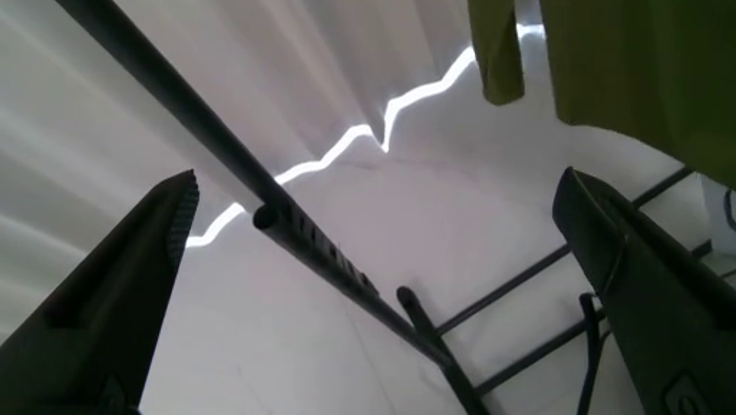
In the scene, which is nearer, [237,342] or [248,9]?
[248,9]

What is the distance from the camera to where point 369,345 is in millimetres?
1068

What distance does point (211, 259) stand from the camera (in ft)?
4.284

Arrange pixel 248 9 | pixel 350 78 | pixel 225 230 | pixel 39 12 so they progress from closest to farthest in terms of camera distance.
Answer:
1. pixel 39 12
2. pixel 248 9
3. pixel 350 78
4. pixel 225 230

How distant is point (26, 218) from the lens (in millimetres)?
974

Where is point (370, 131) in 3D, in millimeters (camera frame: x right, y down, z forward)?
(6, -210, 1283)

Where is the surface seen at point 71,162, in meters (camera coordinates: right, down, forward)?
(-0.641, -0.096, 0.951)

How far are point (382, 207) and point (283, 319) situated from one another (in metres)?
0.382

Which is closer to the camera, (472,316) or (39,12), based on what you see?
(39,12)

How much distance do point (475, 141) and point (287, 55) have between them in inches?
20.64

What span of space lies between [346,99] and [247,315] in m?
0.620

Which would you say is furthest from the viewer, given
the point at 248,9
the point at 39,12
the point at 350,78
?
the point at 350,78

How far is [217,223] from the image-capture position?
4.305 ft

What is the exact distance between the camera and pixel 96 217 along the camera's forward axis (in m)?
1.100

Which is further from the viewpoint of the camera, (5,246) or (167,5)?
(5,246)

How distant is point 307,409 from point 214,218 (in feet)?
1.894

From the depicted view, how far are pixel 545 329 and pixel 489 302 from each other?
121 millimetres

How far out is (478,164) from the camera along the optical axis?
1.188m

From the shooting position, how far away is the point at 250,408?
1083 millimetres

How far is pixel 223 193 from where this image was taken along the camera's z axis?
121.3 centimetres

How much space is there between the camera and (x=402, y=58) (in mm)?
1205

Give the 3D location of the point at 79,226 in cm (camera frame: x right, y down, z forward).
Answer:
(-70.1, 4.6, 107.6)

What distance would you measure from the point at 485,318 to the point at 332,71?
2.199ft
